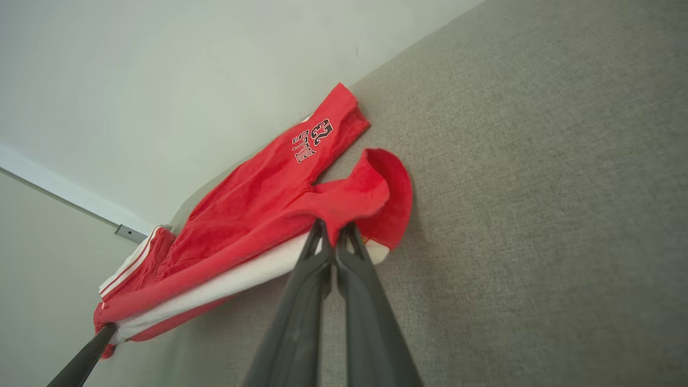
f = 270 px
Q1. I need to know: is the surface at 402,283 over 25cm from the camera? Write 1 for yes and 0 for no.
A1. 0

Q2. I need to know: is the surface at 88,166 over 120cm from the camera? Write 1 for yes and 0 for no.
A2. 0

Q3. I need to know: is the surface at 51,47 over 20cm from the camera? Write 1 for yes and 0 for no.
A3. 1

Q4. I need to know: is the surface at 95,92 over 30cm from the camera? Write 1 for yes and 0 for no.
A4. 1

